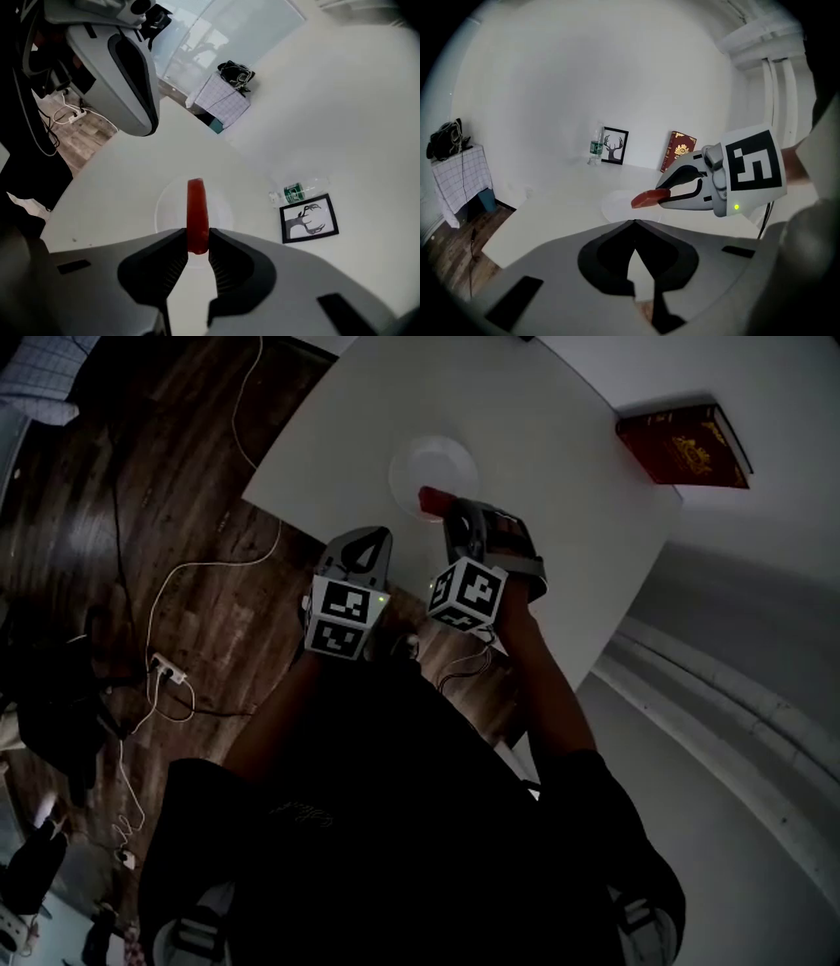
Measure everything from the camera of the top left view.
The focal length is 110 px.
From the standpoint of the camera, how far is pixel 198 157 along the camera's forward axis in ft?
0.868

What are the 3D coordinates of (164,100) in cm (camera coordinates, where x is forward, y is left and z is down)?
(28.0, 12.2, -18.8)

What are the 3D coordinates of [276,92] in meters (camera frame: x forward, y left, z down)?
(1.009, -0.694, -0.786)

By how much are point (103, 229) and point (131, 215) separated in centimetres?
4.4

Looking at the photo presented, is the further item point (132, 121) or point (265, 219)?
point (265, 219)

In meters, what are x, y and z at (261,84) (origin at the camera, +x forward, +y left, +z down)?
(1.468, -0.778, -1.259)

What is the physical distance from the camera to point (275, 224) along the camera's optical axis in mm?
365

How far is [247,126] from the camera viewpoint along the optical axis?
3.748 ft

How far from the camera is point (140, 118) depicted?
2.94 inches

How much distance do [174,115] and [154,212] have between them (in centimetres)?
24.4

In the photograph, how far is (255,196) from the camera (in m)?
0.347

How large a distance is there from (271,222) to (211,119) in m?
1.604

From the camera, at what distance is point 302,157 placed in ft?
1.642

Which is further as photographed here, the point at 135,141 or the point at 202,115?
the point at 202,115

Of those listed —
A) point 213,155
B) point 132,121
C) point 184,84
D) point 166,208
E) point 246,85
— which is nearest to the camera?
point 132,121

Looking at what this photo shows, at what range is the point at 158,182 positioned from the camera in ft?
0.580

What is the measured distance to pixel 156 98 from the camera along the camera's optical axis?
9.4cm

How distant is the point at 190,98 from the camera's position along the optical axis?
136.0cm

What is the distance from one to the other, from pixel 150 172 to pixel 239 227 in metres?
0.225

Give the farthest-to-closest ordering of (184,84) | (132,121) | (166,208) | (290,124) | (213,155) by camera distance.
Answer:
(184,84) > (290,124) > (213,155) > (166,208) > (132,121)

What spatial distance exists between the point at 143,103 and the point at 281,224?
0.540 metres

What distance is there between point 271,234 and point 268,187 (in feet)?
0.635

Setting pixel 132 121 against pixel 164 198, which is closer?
pixel 132 121
